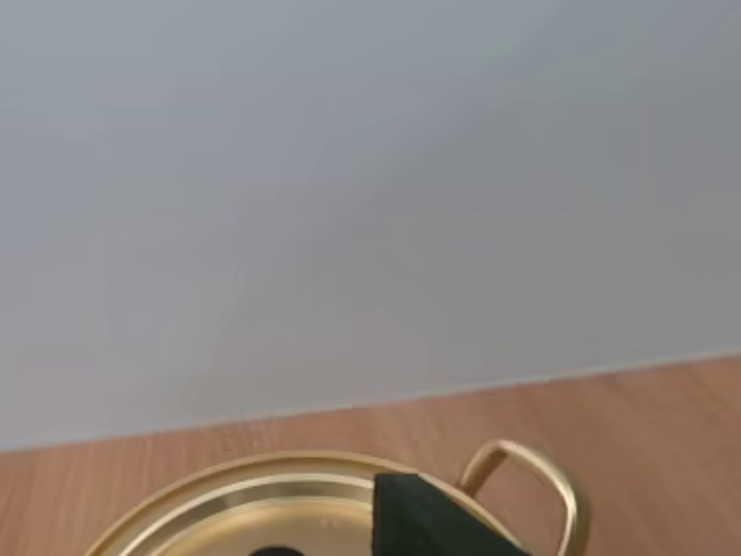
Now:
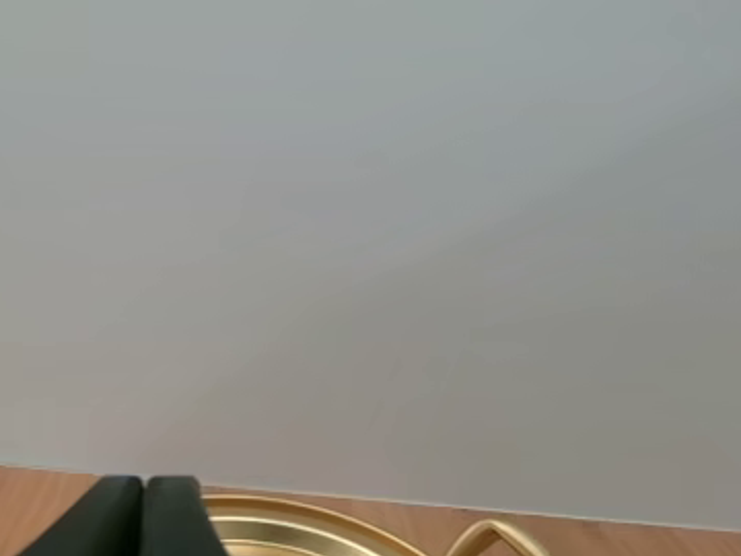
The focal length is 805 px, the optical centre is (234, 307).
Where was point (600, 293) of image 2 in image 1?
[584, 157]
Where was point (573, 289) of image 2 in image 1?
[556, 159]
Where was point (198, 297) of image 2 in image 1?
[176, 253]
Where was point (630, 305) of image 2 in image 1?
[618, 162]
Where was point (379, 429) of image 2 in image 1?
[385, 334]
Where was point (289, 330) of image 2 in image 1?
[274, 263]
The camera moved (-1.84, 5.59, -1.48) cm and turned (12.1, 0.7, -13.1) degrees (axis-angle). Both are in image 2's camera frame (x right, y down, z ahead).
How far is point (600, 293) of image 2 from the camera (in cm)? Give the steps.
In image 1: (584, 157)
Lens distortion: small
Corrected for the turn = (584, 157) rotated by (-12.1, -0.7, 13.1) degrees = (576, 408)
Disparity in y = 408 - 293 = 115 px
Pixels from centre = 408 - 307 = 101 px
Depth = (focal length * move down - pixels from centre * move ahead) / disparity = (805 * 5.59 - 101 * (-1.48)) / 115 = (4499.95 - (-149.48)) / 115 = 4649.43 / 115 = 40.4 cm
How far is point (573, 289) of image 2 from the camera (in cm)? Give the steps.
In image 1: (556, 159)
Lens distortion: small
Corrected for the turn = (556, 159) rotated by (-12.1, -0.7, 13.1) degrees = (548, 404)
Disparity in y = 404 - 289 = 115 px
Pixels from centre = 404 - 307 = 97 px
Depth = (focal length * move down - pixels from centre * move ahead) / disparity = (805 * 5.59 - 97 * (-1.48)) / 115 = (4499.95 - (-143.56)) / 115 = 4643.51 / 115 = 40.4 cm
